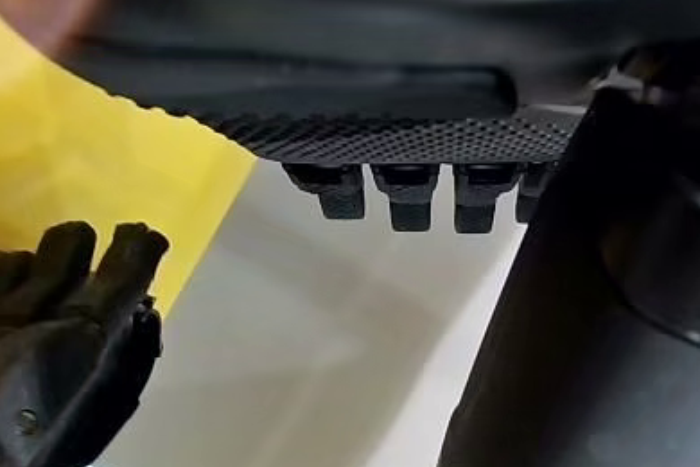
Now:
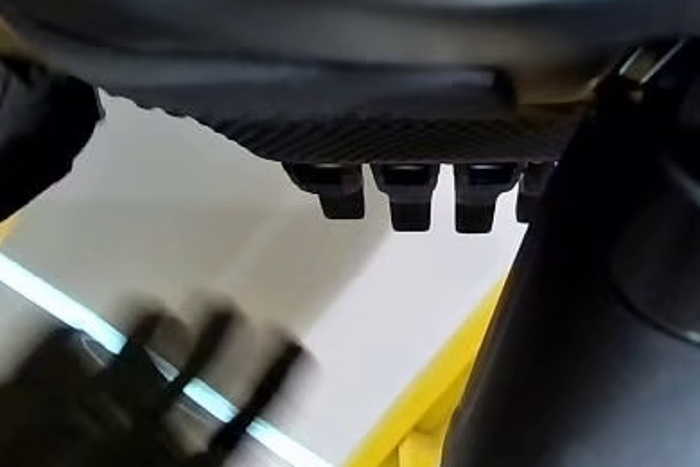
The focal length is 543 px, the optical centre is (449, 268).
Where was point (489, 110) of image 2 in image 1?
on the gripper
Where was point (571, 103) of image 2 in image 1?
on the gripper
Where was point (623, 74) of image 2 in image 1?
on the gripper
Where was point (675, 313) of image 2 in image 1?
on the gripper
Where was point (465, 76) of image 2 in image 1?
on the gripper
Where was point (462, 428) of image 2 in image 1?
on the gripper
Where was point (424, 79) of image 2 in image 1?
on the gripper
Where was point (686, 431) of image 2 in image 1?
on the gripper
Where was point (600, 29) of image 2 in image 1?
on the gripper
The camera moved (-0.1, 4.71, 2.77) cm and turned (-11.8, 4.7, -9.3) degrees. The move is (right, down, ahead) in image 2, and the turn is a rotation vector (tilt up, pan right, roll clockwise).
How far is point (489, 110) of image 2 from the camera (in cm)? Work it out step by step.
Match in image 1: it moves with the camera, so can't triangulate
Depth ≈ 7.0 cm
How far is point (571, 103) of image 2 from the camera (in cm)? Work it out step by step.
Match in image 1: it moves with the camera, so can't triangulate
Depth ≈ 6.9 cm
